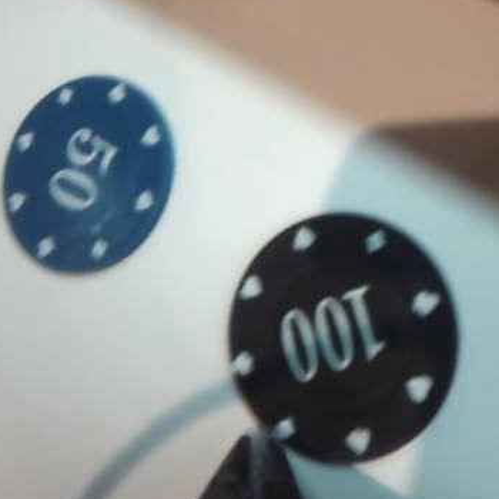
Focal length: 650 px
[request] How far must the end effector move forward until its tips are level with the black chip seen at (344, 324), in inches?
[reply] 0.6 inches
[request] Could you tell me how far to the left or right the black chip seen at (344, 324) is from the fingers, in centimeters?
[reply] right: 1.3 centimeters
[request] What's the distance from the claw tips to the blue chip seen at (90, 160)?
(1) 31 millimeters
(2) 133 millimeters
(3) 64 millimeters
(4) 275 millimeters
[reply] 3
